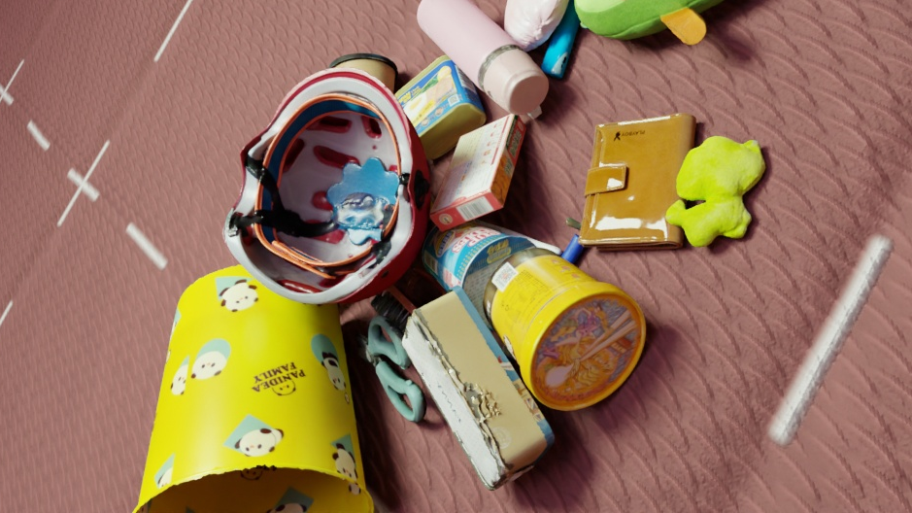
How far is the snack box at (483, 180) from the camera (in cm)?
95.0
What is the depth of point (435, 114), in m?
1.038
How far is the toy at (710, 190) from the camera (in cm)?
79.2
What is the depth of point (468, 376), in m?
0.783
